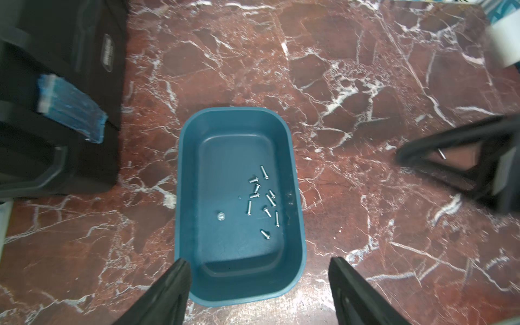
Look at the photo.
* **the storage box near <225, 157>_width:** 166 mm
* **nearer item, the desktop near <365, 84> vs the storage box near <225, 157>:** the storage box
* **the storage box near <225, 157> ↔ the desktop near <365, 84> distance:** 352 mm
